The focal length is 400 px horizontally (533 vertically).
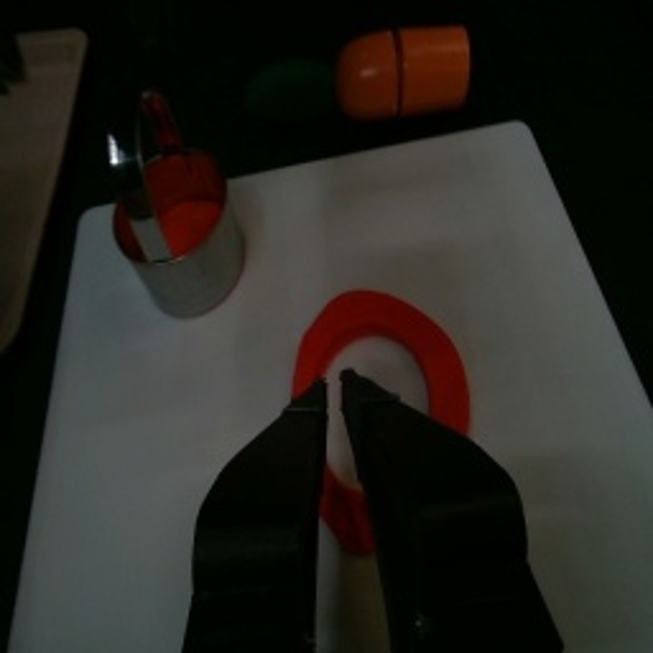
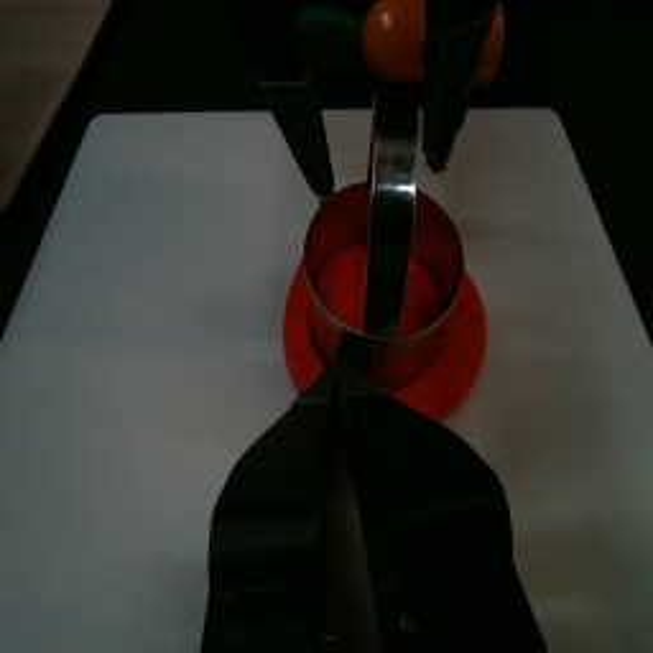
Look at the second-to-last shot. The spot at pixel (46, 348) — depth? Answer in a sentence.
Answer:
It's roughly 214 mm from the lens.
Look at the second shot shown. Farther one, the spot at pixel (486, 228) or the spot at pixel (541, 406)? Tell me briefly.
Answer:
The spot at pixel (486, 228).
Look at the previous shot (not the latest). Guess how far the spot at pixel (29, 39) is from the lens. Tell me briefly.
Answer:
Close to 317 mm.
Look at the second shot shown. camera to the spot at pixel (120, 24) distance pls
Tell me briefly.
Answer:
Depth: 272 mm.
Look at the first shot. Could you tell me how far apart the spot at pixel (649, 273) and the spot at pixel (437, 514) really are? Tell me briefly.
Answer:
Close to 201 mm.
